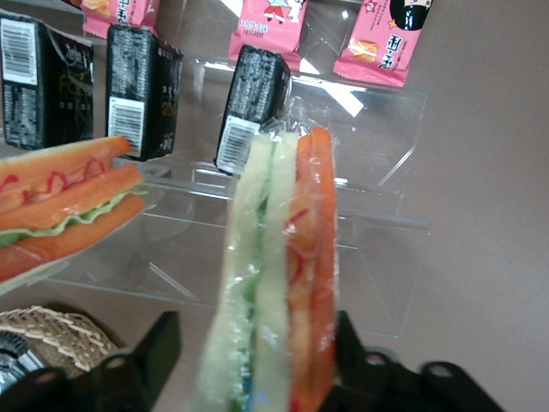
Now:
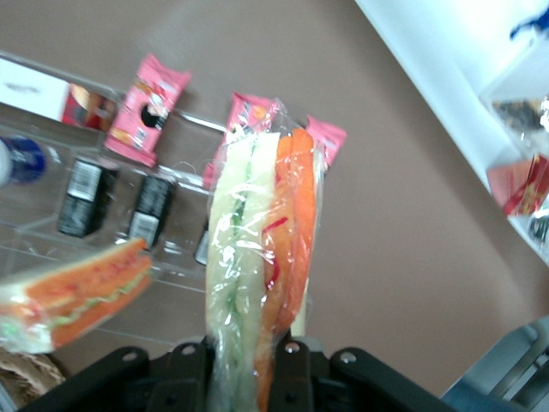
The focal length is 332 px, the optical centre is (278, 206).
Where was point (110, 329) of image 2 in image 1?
[151, 286]
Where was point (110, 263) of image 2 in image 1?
[49, 169]
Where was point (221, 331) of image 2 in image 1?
on the gripper
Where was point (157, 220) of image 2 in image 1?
[144, 105]
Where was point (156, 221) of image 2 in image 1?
[143, 107]
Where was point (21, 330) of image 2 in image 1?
out of view
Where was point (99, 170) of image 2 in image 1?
[36, 29]
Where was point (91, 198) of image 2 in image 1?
[35, 81]
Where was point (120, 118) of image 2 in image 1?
out of view
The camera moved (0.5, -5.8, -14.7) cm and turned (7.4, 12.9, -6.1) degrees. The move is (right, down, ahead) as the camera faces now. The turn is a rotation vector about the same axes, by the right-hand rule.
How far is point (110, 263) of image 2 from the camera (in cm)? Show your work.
In image 1: (49, 169)
Lens distortion: small
With the camera's turn undone = (49, 169) rotated by (-7.4, -12.9, 6.1) degrees = (-75, 175)
Parallax in x = -75 − 110 = -185 px
Pixels from centre = -75 − 278 = -353 px
Depth = (focal length × move right − pixels from centre × move ahead) / parallax = (332 × 0.5 − (-353) × (-14.7)) / (-185) = (166 − 5189.1) / (-185) = -5023.1 / (-185) = 27.2 cm
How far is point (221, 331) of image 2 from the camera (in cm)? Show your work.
In image 1: it moves with the camera, so can't triangulate
Depth by eye ≈ 11.9 cm
